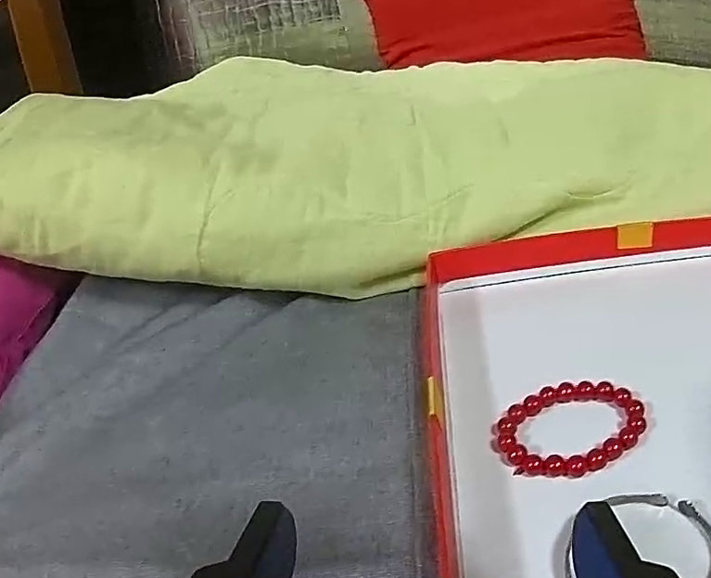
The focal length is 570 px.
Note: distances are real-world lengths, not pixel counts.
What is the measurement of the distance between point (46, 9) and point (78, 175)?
0.546 meters

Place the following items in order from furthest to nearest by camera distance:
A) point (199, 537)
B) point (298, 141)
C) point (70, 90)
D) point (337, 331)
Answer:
point (70, 90) > point (298, 141) > point (337, 331) > point (199, 537)

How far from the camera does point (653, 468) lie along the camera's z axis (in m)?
0.209

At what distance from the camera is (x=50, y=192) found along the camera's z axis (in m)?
0.368

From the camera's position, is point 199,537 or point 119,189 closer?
point 199,537

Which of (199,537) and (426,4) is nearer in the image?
(199,537)

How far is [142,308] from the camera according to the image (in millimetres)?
425

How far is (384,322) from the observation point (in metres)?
0.363

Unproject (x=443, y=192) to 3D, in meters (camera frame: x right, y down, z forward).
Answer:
(0.058, -0.065, 0.376)

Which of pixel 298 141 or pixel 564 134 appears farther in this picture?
pixel 298 141

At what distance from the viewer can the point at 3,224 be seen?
0.370 m

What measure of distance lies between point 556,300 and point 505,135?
0.136 m

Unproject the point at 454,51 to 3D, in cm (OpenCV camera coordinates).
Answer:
(13.9, -36.4, 80.2)

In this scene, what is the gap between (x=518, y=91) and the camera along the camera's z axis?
1.462 feet

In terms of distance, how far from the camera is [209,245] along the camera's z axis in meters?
0.371

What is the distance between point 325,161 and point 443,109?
0.116 metres

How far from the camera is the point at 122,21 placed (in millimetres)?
875

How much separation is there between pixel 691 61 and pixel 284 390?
0.908 m

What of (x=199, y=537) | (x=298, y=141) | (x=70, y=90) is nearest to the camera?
(x=199, y=537)

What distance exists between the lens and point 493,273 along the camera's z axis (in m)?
0.361

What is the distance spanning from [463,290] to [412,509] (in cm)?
16.7

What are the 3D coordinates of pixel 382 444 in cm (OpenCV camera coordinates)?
(1.3, 7.6, 27.2)

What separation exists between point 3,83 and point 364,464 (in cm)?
86.9
